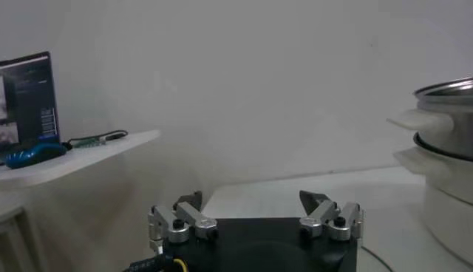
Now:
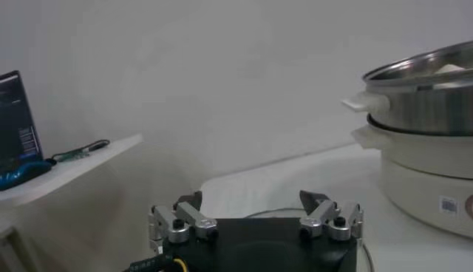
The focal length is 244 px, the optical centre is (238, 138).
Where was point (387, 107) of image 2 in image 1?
[449, 128]
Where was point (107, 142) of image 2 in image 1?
[125, 133]
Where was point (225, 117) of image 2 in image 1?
[249, 122]
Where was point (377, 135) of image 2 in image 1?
[429, 160]
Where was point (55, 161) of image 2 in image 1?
[71, 146]
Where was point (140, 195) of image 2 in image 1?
[149, 192]
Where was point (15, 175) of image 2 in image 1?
[29, 154]
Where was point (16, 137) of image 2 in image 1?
[37, 117]
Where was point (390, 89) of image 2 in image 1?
[456, 107]
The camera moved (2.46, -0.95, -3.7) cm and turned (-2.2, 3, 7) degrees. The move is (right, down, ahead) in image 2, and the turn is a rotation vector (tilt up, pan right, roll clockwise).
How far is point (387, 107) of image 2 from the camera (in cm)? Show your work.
Same point in image 1: (449, 128)
Lens distortion: small
Without the rotation = (449, 128) rotated by (2.2, -3, -7) degrees = (425, 95)
Parallax in x = 425 - 387 = 38 px
Pixels from centre = 425 - 238 = 187 px
Depth = (focal length × move right - pixels from centre × move ahead) / parallax = (244 × 2.46 - 187 × (-3.7)) / 38 = (600.24 - (-691.9)) / 38 = 1292.14 / 38 = 34.0 cm
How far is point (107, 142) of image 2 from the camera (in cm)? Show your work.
Same point in image 1: (125, 133)
Lens distortion: small
Without the rotation = (125, 133) rotated by (2.2, -3, -7) degrees = (109, 138)
Parallax in y = 138 - 142 = -4 px, too small to triangulate
Estimated depth ≈ 64.8 cm
